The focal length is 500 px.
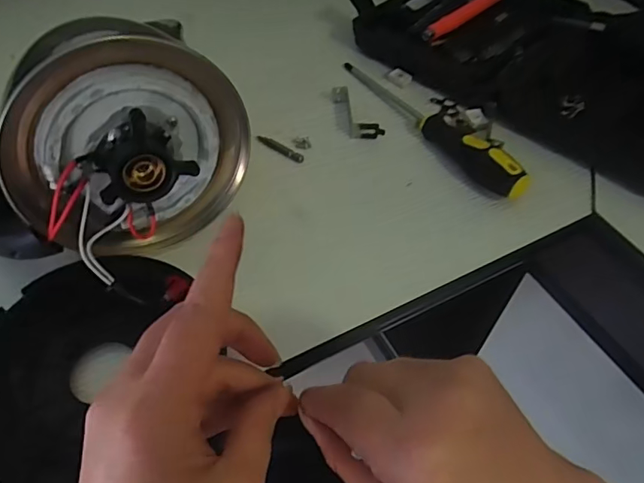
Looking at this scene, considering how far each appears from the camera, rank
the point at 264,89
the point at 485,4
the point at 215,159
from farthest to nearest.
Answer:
the point at 485,4, the point at 264,89, the point at 215,159

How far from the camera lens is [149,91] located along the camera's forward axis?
28.6 cm

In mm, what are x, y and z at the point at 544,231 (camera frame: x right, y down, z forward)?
(169, -7, 380)

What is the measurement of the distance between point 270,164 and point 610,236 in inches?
10.83

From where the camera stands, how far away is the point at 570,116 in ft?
1.488

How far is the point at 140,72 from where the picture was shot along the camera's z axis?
0.923 feet

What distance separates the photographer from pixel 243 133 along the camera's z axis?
13.19 inches

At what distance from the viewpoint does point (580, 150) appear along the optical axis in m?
0.437

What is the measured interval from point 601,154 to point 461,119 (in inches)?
4.78

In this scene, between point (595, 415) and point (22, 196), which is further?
point (595, 415)

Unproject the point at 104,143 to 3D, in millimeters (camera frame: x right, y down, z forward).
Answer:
(-129, -59, 297)

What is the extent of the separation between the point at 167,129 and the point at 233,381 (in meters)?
0.170

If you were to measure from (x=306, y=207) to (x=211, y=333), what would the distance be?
0.230 m

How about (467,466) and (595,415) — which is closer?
(467,466)

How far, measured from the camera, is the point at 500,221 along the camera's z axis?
38.4 centimetres

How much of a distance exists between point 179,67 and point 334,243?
0.530 feet

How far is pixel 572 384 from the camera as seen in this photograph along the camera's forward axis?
0.514m

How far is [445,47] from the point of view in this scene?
503 mm

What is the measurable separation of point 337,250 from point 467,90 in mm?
219

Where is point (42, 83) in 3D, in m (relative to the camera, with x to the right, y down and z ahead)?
(-0.146, -0.083, 0.261)

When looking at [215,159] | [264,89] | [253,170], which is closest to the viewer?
[215,159]

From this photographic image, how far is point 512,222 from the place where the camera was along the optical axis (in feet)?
1.258

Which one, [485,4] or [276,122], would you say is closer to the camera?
[276,122]
